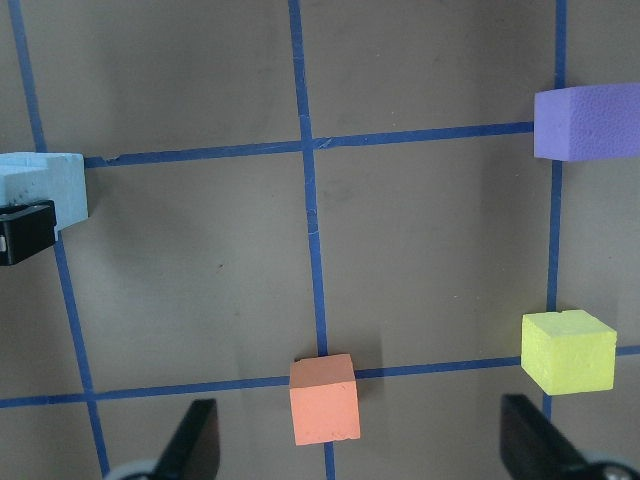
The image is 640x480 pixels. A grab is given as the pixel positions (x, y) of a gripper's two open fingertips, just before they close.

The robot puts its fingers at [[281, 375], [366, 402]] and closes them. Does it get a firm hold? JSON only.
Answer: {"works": true}

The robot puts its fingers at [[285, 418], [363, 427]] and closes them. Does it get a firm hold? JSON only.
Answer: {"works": true}

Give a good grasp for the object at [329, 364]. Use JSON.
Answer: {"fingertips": [[283, 400], [366, 391]]}

